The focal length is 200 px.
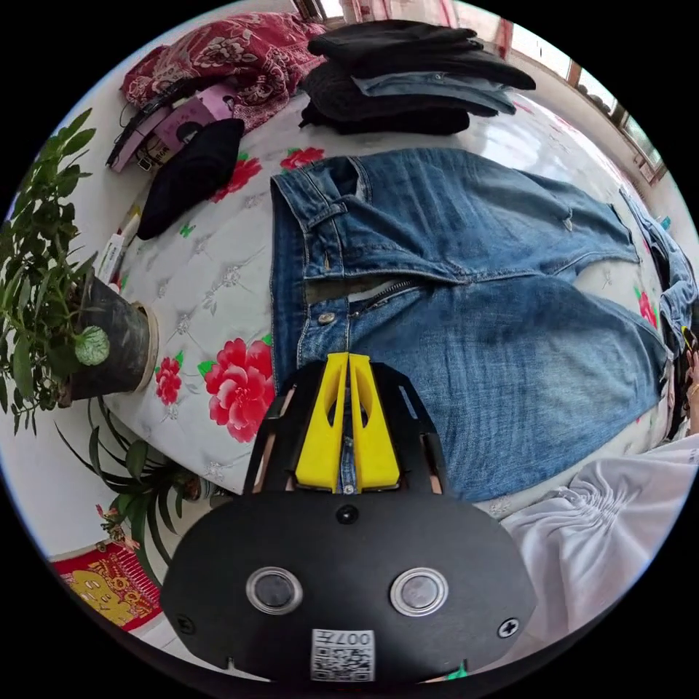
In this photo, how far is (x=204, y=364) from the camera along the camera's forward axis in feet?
0.806

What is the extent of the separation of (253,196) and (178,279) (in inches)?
7.73

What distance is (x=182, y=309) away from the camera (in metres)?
0.263

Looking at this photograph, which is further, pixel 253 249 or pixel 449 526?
pixel 253 249

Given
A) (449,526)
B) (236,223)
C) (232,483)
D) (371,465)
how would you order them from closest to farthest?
(449,526) → (371,465) → (232,483) → (236,223)

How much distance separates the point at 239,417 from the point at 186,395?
109 mm

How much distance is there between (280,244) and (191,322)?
184mm

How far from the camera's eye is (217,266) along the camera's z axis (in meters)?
0.258

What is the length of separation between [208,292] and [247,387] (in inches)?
6.38

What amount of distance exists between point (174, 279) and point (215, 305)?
0.483 ft

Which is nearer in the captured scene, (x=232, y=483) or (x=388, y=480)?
(x=388, y=480)

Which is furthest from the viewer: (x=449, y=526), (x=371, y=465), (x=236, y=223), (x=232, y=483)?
(x=236, y=223)

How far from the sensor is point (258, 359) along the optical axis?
235 millimetres

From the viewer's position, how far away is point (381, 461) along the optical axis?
0.217 feet

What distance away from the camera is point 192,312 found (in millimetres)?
259

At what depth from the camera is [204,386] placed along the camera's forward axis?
24.1 centimetres

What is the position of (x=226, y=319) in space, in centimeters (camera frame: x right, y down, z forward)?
(-17.1, -4.9, 24.7)

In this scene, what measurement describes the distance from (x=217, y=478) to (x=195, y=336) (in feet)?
0.688

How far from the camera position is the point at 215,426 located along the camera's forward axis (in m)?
0.230

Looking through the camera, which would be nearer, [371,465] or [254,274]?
[371,465]

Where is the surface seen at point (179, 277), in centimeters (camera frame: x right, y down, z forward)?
(-30.8, -14.0, 27.2)

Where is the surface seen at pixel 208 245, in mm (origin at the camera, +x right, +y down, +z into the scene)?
(-243, -187, 266)

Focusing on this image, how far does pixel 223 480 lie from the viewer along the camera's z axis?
22.2cm
